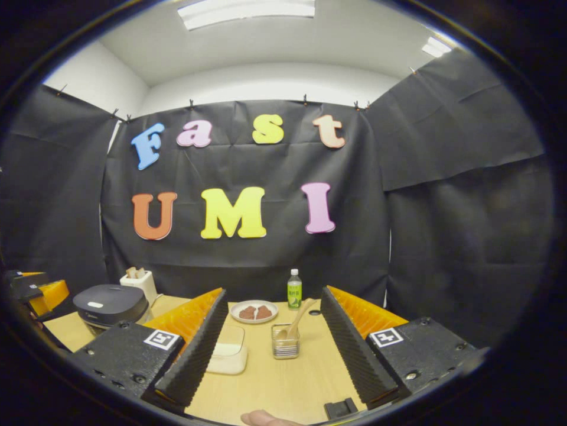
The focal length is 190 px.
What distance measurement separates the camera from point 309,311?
2.421 feet

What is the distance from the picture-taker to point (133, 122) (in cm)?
95.8

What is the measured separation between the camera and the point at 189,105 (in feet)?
3.81

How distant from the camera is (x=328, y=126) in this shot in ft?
3.72

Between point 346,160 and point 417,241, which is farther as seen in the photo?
point 346,160

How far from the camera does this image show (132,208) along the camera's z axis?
3.042 ft

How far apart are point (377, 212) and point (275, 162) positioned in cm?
69.7

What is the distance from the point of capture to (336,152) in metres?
1.11

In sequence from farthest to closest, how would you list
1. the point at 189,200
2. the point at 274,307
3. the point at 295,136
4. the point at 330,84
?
the point at 330,84, the point at 295,136, the point at 189,200, the point at 274,307

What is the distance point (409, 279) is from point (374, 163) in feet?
2.74

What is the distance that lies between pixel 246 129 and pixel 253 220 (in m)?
0.67

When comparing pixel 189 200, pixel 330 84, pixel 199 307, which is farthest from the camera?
pixel 330 84

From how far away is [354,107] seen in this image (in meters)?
1.19

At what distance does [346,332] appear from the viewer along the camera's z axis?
8.6cm

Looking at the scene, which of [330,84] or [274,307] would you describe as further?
[330,84]

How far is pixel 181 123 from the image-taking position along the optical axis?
105.0 centimetres

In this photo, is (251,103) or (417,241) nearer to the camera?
(417,241)

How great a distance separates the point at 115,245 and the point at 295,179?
1250mm

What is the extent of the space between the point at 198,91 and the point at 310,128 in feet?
4.22

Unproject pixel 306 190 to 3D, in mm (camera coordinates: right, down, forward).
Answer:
(131, -140, 1044)

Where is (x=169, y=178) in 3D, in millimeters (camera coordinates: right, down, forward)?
(-692, -245, 987)

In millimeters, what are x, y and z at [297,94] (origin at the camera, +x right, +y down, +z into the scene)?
(132, -1054, 1213)

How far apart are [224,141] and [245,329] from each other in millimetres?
1142
